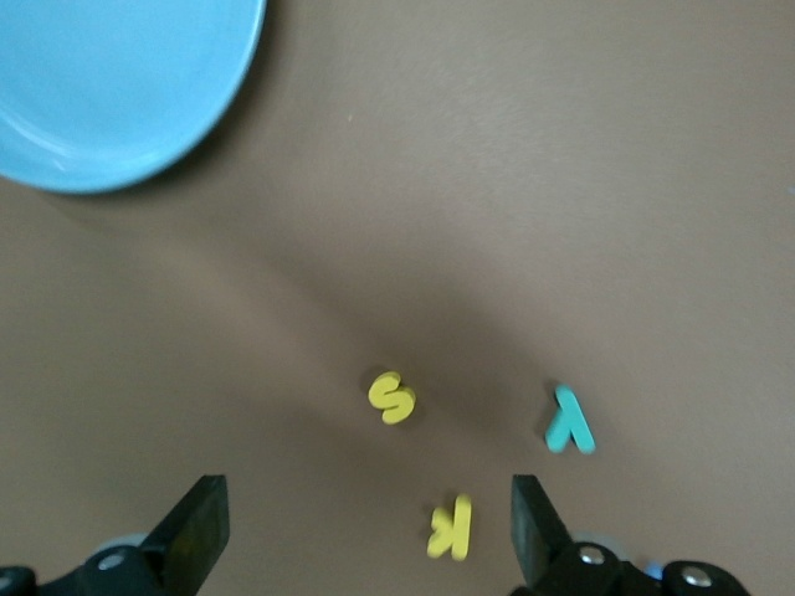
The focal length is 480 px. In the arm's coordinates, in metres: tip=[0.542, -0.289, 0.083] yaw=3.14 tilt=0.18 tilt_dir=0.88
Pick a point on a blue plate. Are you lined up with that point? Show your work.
Blue plate: pixel (114, 86)
Spot straight below the gripper: (400, 386)
Offset right in the picture ≈ -0.135 m
Offset up in the picture ≈ 0.151 m
Picture right, in the arm's axes = (cos(yaw), sin(yaw)) = (cos(3.14), sin(3.14)) = (-1.000, 0.002)
Picture up, in the arm's axes = (-sin(yaw), cos(yaw)) = (-0.002, -1.000)
Move = offset right * picture right + offset up * picture up = -0.135 * (-1.000, 0.002) + 0.151 * (-0.002, -1.000) = (0.135, -0.151) m
Goal = tip + move = (0.542, -0.289) + (0.135, -0.151) = (0.677, -0.440) m
Distance to move = sqrt(0.135^2 + (-0.151)^2) = 0.203 m
Lined up (within 0.02 m)? 0.203 >= 0.02, so no
